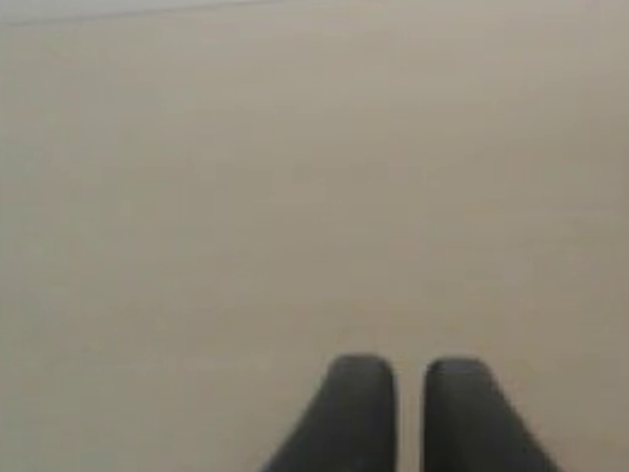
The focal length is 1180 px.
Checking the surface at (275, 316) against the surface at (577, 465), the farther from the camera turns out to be the surface at (275, 316).
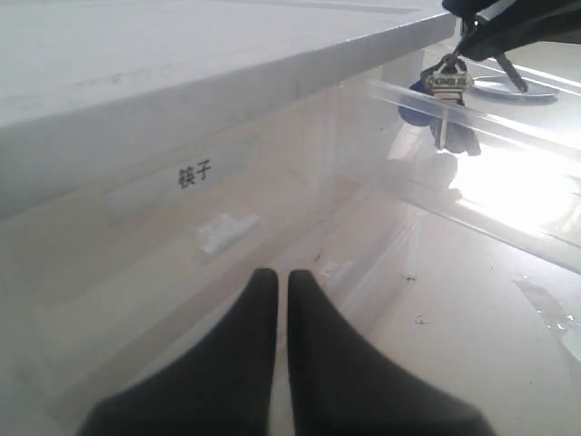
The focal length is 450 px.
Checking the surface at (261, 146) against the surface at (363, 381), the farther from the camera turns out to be the surface at (261, 146).
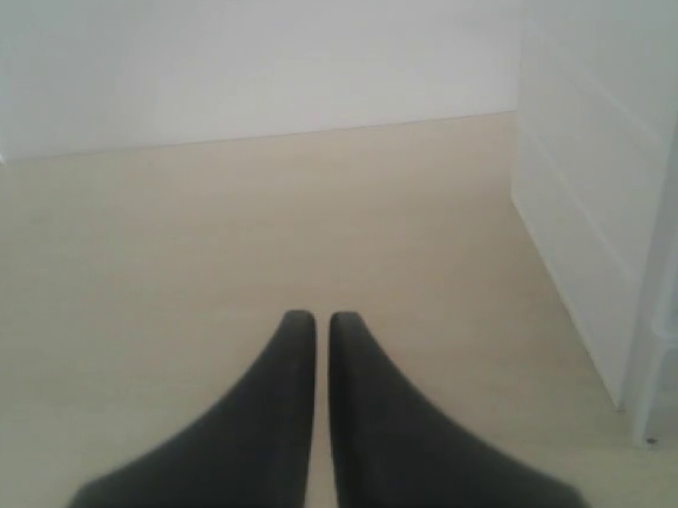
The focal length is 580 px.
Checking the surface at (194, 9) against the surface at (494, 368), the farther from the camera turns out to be the surface at (194, 9).
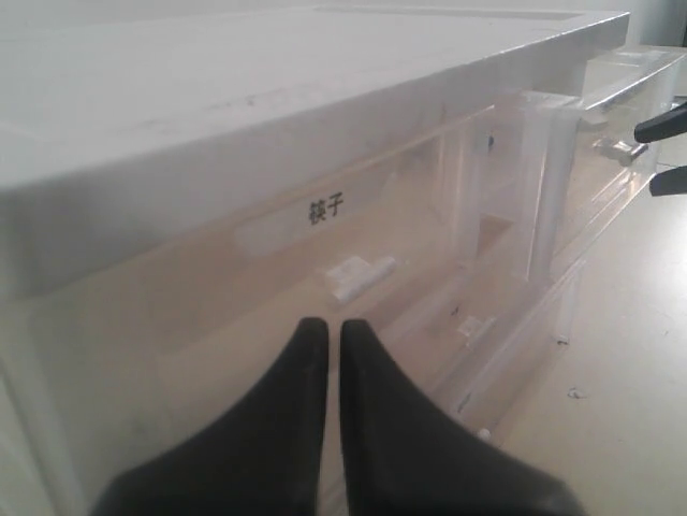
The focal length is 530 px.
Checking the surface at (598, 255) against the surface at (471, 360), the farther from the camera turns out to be the surface at (598, 255).
